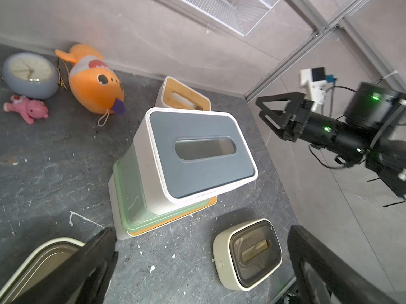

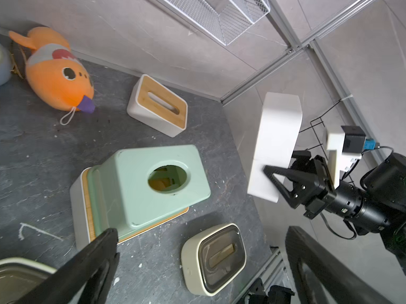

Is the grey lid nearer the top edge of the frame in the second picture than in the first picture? no
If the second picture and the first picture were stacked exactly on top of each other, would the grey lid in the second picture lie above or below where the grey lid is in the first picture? below
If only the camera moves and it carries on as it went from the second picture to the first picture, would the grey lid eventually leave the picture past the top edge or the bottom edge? the top edge
